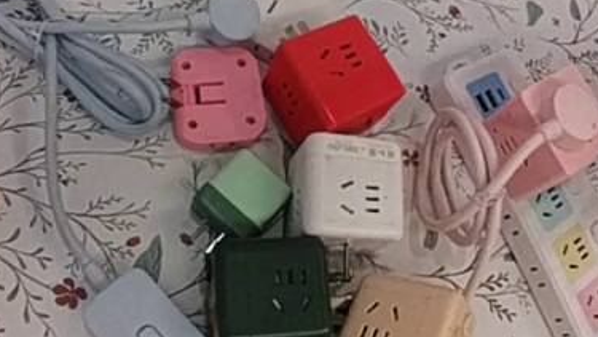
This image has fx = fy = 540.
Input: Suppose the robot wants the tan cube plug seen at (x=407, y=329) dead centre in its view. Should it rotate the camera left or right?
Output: right
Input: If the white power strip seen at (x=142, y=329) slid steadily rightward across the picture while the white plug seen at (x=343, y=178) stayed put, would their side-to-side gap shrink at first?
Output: yes
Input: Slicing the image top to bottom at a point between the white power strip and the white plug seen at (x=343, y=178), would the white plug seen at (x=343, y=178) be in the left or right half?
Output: right
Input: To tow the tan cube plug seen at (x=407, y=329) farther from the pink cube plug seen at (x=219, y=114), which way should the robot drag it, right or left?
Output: right
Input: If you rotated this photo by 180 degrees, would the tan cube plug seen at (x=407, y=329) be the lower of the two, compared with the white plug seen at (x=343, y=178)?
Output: no
